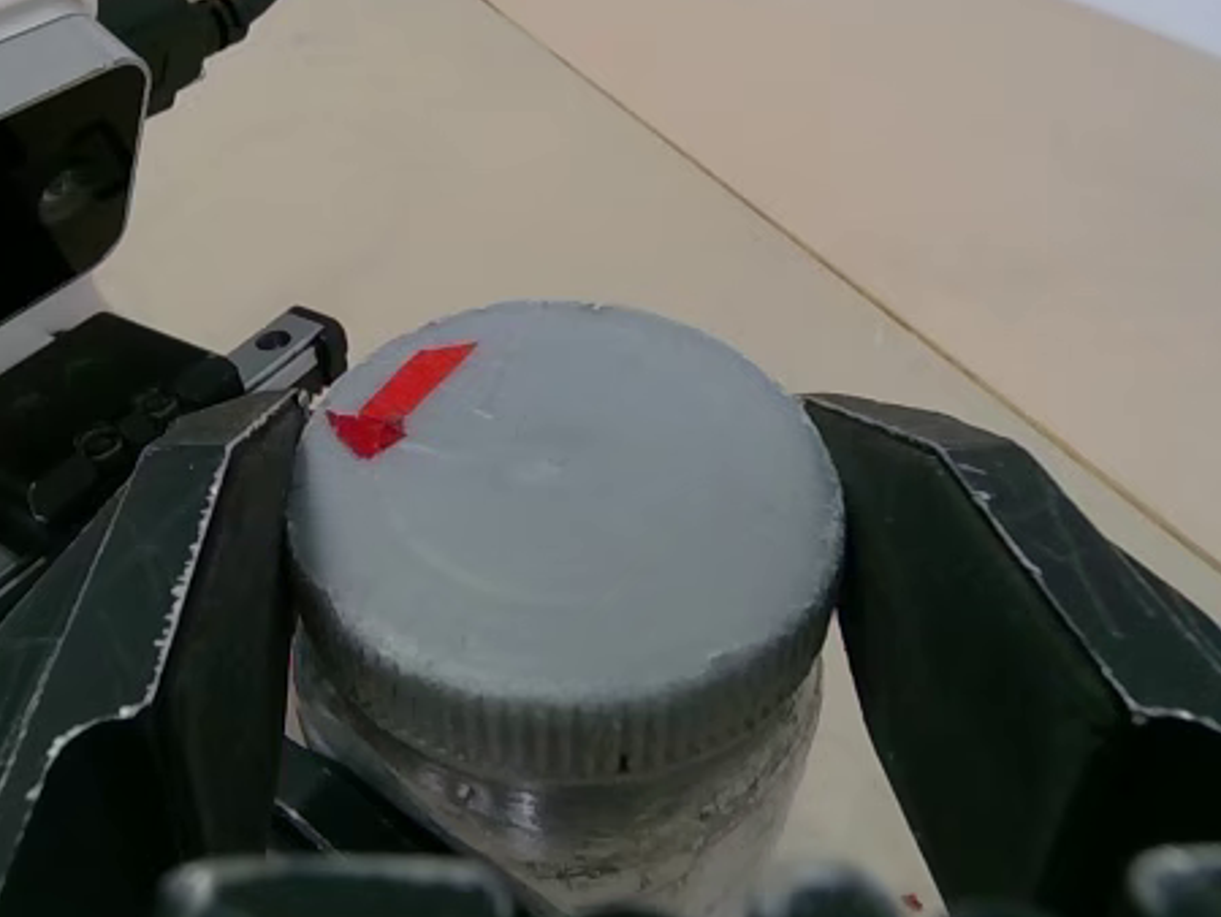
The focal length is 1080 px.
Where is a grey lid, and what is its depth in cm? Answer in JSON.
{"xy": [571, 584], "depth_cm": 8.2}
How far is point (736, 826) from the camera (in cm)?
8.9
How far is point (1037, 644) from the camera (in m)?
0.06
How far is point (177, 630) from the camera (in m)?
0.06
